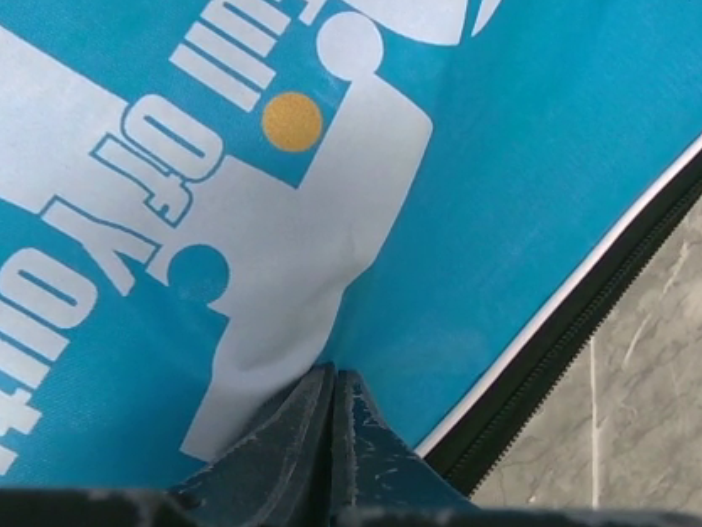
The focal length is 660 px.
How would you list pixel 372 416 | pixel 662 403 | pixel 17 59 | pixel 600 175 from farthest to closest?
pixel 662 403, pixel 600 175, pixel 17 59, pixel 372 416

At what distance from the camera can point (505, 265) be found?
0.162m

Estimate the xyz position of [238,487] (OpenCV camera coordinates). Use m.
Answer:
(-0.014, 0.028, 0.080)

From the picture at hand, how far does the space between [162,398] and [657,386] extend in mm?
155

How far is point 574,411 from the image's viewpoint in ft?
0.638

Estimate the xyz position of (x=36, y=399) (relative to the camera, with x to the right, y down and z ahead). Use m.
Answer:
(-0.064, 0.028, 0.132)

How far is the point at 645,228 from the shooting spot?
0.178m

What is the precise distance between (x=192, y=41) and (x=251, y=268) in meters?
0.049

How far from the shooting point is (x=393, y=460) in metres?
0.091

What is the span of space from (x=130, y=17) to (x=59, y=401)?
79 millimetres

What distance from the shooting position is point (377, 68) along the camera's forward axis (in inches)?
5.87

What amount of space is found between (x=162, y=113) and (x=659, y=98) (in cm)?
12.7

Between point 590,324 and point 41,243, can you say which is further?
point 590,324

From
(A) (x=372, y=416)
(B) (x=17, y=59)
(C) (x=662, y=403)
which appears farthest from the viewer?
(C) (x=662, y=403)

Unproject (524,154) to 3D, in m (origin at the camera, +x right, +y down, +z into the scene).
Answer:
(0.042, -0.027, 0.162)

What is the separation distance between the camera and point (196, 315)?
0.457 feet

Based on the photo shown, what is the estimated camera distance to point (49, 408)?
5.22 inches

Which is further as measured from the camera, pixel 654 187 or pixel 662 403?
pixel 662 403

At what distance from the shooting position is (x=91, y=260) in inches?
5.35

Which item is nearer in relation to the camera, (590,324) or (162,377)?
(162,377)

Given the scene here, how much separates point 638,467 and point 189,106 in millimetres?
172

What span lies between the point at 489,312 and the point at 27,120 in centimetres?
11.0

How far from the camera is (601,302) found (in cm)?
17.8
